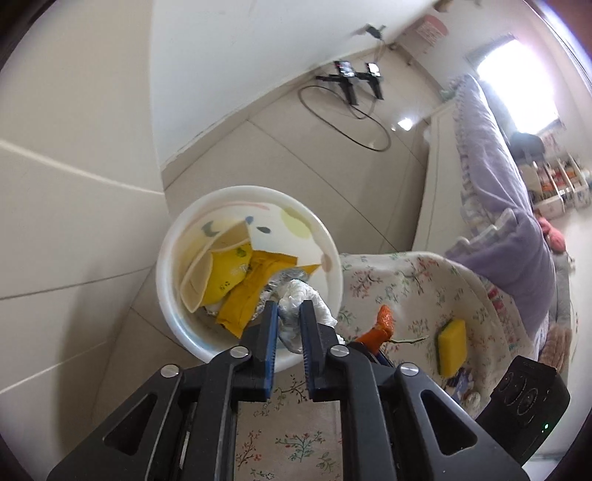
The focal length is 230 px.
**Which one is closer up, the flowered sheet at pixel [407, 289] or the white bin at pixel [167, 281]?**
The white bin

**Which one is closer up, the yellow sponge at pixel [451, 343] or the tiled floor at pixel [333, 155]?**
The yellow sponge

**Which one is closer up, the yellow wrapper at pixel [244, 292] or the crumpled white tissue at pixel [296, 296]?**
The crumpled white tissue

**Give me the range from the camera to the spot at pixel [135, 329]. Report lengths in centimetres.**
39.8 centimetres

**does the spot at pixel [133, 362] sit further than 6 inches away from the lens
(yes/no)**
Yes

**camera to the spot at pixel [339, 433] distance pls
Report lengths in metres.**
0.201 metres

